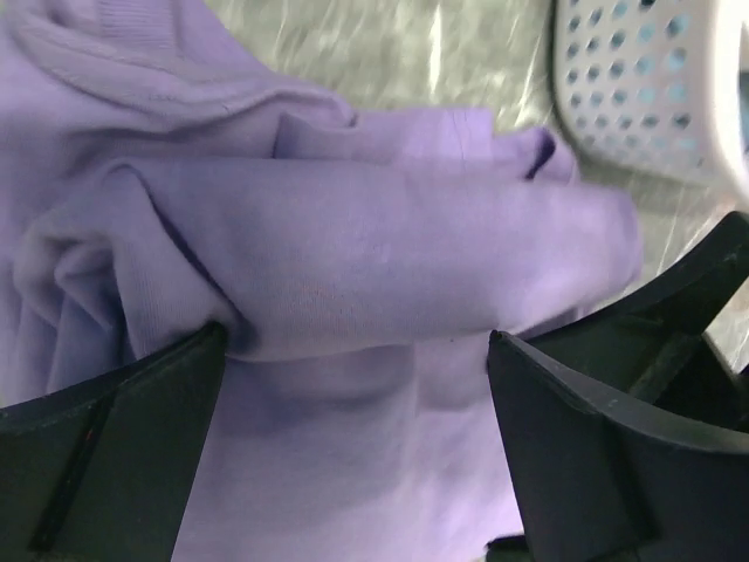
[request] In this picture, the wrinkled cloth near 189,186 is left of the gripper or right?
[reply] Left, that's it.
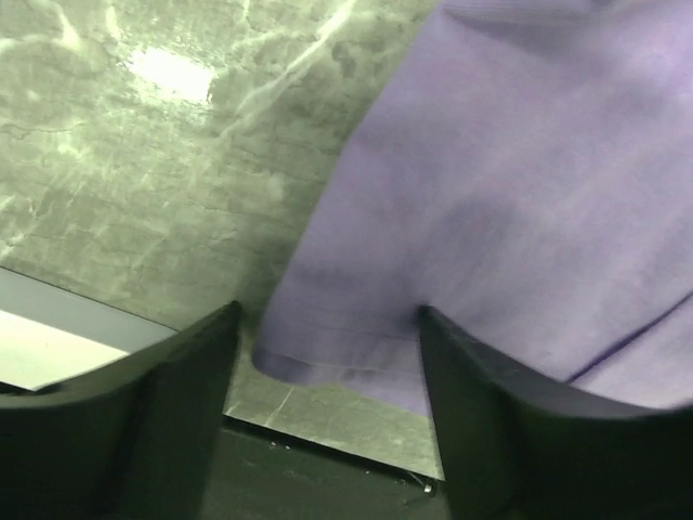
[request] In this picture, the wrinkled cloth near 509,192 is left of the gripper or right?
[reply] Right, that's it.
